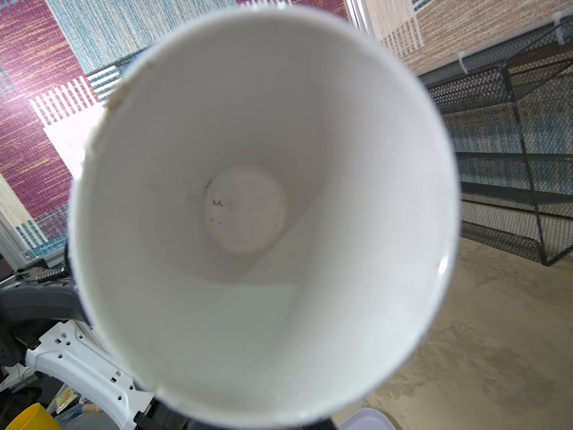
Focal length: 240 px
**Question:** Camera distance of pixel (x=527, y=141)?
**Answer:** 49.8 cm

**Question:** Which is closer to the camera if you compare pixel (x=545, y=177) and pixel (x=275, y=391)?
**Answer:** pixel (x=275, y=391)

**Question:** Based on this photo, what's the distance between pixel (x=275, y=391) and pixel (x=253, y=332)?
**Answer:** 2.4 cm

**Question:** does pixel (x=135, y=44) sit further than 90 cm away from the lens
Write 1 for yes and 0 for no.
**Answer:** 0

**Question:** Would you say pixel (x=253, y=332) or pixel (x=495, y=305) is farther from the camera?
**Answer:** pixel (x=495, y=305)

